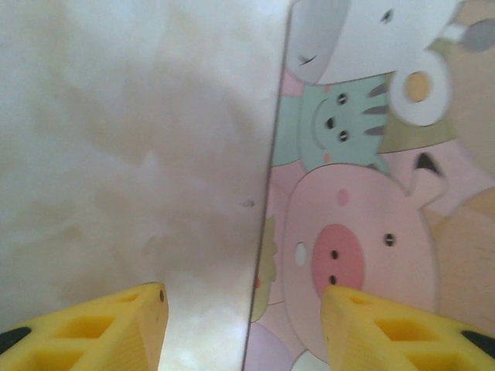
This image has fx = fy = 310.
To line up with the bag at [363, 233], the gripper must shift right.
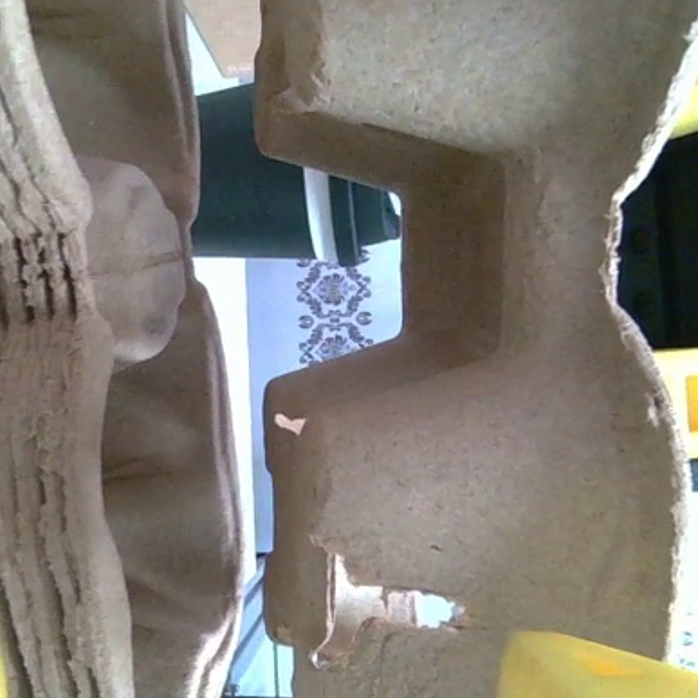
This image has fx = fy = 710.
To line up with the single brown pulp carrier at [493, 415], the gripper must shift right.
